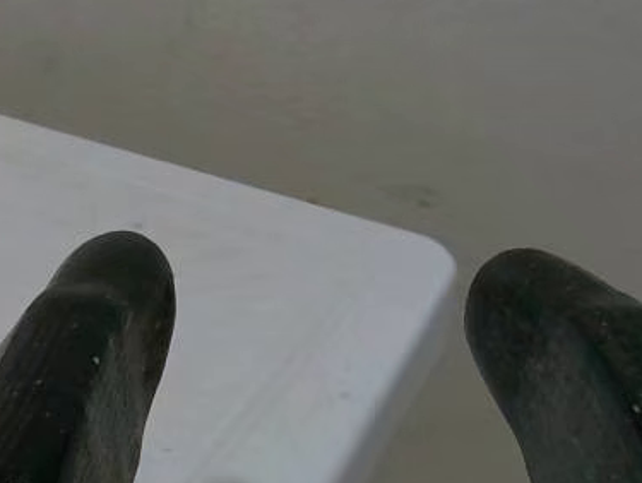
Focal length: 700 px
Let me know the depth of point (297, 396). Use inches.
9.2 inches

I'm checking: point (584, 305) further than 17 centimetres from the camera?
no

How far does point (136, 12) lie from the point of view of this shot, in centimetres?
47.5 centimetres

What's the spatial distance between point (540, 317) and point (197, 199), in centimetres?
27.8 centimetres

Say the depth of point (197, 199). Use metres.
0.347 metres

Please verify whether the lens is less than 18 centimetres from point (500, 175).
no

